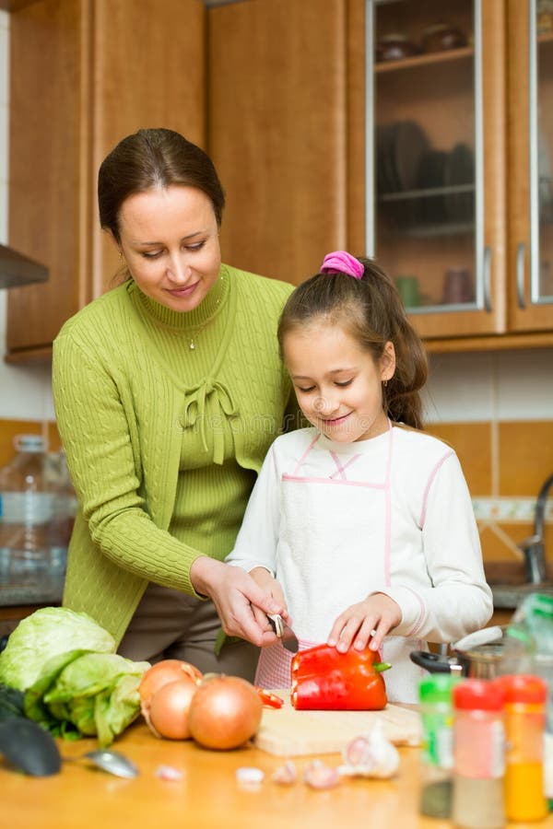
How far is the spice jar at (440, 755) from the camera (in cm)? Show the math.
Endpoints: (438, 674), (432, 818)
Physical size ≈ 11.0 cm
Size in pixels = √((438 - 432)² + (818 - 674)²) = 144 px
Focal length ≈ 1050 px
Depth = focal length · physical size / size in pixels = 1050 · 11.0 / 144 = 80.2 cm
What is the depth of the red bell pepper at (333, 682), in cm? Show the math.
Endpoints: (290, 669), (388, 669)
Physical size ≈ 10.5 cm
Size in pixels = 388 - 290 = 98 px
Depth = focal length · physical size / size in pixels = 1050 · 10.5 / 98 = 112.5 cm
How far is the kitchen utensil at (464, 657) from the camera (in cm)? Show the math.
Endpoints: (410, 660), (506, 629)
Physical size ≈ 9.2 cm
Size in pixels = √((506 - 410)² + (660 - 629)²) = 101 px
Depth = focal length · physical size / size in pixels = 1050 · 9.2 / 101 = 95.6 cm
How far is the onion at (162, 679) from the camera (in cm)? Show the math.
Endpoints: (141, 709), (202, 674)
Physical size ≈ 7.1 cm
Size in pixels = √((202 - 141)² + (709 - 674)²) = 70 px
Depth = focal length · physical size / size in pixels = 1050 · 7.1 / 70 = 106.5 cm
